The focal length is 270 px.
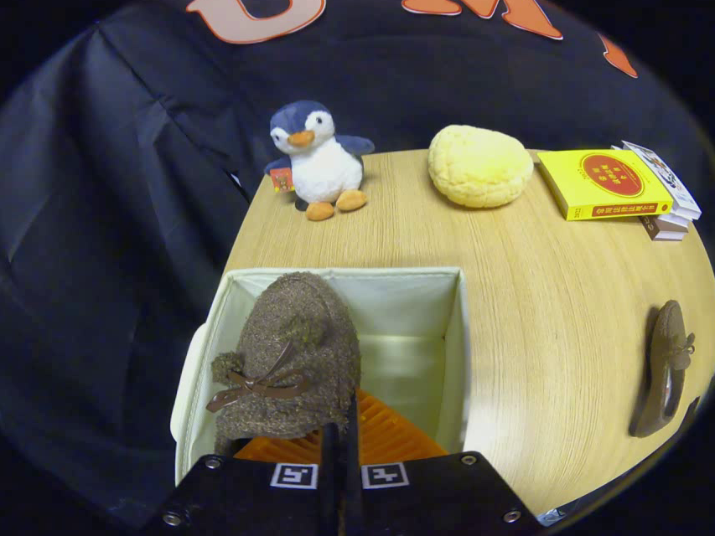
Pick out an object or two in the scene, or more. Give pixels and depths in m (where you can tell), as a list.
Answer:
- open cream fabric storage box [454, 344]
- brown fuzzy shoe [292, 358]: 0.117 m
- yellow book [603, 182]
- wooden table [551, 301]: 0.302 m
- plush penguin [319, 160]: 0.402 m
- yellow bun-shaped cushion [478, 167]: 0.337 m

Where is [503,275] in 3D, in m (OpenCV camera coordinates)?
(0.202, 0.009, 0.343)

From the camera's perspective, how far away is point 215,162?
704mm

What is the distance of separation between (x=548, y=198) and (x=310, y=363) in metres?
0.504

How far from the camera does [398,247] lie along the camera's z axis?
409 mm

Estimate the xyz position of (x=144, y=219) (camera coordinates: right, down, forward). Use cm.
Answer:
(-61.8, -17.2, 62.0)

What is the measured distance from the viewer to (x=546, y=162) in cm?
40.0

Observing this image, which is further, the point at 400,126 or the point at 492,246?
the point at 400,126

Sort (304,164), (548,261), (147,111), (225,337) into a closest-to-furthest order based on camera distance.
(225,337)
(548,261)
(304,164)
(147,111)

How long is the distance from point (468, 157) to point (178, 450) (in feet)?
1.622

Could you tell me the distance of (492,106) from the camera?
45.1 centimetres

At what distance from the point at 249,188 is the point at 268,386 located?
85.5 centimetres

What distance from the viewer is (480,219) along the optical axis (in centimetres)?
40.4

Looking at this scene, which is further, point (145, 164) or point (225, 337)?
point (145, 164)

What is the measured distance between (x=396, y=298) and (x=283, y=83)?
2.083 ft

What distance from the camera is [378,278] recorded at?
0.187 m

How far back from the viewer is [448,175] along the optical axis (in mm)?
369

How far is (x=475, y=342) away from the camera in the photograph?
0.299 meters
